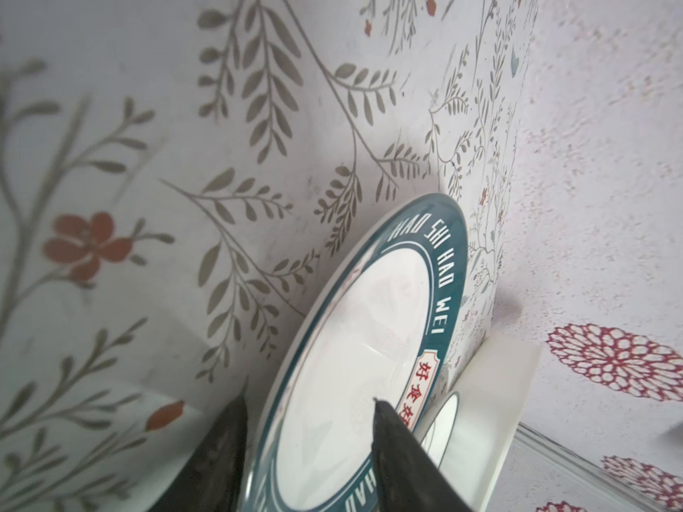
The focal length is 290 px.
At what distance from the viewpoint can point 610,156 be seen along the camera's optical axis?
0.298 meters

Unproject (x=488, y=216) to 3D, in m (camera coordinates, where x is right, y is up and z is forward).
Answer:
(0.121, 0.031, 0.254)

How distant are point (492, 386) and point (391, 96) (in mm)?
368

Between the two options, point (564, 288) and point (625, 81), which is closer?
point (625, 81)

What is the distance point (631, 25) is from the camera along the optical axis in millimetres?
231

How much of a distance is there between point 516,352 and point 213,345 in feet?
1.573

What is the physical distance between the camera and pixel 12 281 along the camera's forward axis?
4.2 cm

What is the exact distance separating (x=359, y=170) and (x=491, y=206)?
0.187m

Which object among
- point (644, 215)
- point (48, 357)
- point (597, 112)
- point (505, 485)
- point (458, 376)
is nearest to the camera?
point (48, 357)

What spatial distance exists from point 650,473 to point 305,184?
0.962m

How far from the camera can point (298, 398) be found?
0.328 feet

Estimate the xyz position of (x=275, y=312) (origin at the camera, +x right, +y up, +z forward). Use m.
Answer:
(-0.021, -0.017, 0.089)

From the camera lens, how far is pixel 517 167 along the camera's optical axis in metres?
0.346

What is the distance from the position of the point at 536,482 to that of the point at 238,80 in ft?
3.517

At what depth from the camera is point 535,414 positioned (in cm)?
78.8

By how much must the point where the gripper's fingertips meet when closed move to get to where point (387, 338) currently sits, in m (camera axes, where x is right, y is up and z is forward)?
(0.032, 0.010, 0.056)

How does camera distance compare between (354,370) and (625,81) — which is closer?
(354,370)

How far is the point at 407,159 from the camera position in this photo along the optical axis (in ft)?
0.424

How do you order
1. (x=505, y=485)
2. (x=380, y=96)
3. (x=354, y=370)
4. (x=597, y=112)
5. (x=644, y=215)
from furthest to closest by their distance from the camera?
(x=505, y=485) → (x=644, y=215) → (x=597, y=112) → (x=354, y=370) → (x=380, y=96)

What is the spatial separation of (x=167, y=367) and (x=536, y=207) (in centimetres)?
42.1

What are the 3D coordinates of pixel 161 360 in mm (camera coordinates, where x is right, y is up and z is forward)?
(-43, -23, 63)

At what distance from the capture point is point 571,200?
1.134 ft

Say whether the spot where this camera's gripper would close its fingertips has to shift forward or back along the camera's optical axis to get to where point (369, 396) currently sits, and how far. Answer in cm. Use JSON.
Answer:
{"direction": "forward", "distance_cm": 5.8}

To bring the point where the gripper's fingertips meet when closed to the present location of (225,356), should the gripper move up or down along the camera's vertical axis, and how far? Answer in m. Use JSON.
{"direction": "up", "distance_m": 0.023}

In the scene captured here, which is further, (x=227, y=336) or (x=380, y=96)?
(x=380, y=96)

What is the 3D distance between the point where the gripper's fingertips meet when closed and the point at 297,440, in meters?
0.021

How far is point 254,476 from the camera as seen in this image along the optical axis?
6.7cm
